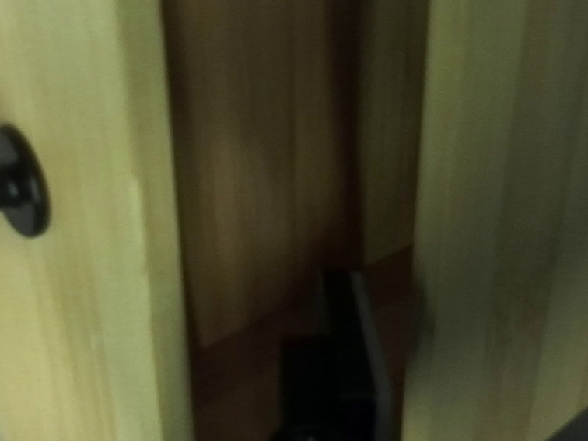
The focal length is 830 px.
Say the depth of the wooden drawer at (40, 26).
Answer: 105 millimeters
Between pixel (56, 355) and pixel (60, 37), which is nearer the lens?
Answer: Pixel (60, 37)
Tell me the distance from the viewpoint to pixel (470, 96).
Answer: 126 millimeters
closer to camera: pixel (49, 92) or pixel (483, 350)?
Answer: Pixel (49, 92)
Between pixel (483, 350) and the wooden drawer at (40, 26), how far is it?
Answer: 97 millimeters
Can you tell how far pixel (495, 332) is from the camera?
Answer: 156 millimeters
